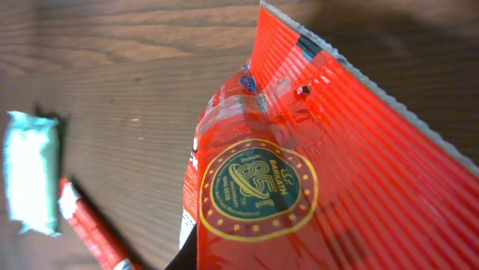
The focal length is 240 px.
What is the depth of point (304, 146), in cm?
8.2
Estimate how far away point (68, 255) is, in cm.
25.5
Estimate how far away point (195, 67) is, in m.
0.185
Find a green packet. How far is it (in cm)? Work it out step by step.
Position in the image: (31, 145)
Edge pixels: (30, 115), (31, 228)
Apparent size = sqrt((31 - 30)^2 + (228 - 115)^2) = 113 px
Actual size ≈ 12.5 cm
Distance = focal length * actual size / apparent size = 240 * 12.5 / 113 = 26.5 cm
